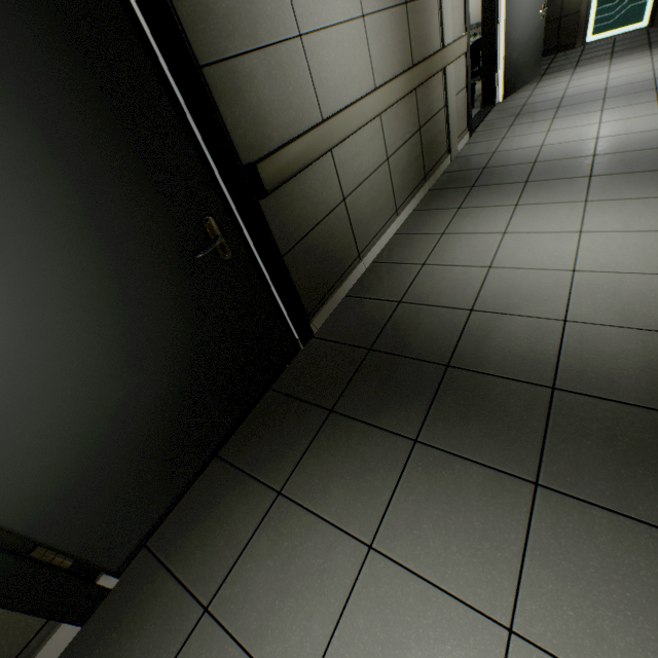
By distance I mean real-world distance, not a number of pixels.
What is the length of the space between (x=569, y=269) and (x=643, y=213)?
837mm

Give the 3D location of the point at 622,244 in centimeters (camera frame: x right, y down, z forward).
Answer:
(195, -56, 219)

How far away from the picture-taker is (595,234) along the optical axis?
7.67 ft

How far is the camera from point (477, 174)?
3.73 m

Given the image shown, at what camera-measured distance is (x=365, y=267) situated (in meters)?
2.90

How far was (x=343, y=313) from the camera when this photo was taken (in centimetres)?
253

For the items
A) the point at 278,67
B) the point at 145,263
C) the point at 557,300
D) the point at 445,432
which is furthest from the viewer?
the point at 557,300

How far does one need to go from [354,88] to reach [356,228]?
3.22 ft

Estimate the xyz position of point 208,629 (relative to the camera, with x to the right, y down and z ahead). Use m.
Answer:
(-0.47, 1.16, 1.27)

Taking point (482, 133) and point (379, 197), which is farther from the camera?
point (482, 133)

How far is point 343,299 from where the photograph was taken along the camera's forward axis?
8.73 ft

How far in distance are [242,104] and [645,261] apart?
8.24 feet

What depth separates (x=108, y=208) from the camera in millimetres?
1264

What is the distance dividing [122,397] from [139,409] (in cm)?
10

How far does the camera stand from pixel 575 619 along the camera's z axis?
1013mm

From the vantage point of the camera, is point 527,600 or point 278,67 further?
point 278,67

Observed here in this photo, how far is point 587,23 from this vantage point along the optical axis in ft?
22.8

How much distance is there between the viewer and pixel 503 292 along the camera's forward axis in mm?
2180

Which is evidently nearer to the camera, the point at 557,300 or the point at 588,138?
the point at 557,300

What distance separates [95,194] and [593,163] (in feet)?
13.2

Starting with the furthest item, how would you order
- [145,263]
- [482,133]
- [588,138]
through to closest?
[482,133] > [588,138] > [145,263]

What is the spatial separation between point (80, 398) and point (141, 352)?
0.90 ft

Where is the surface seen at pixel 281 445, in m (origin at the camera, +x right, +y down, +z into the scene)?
(-0.26, 0.64, 1.80)
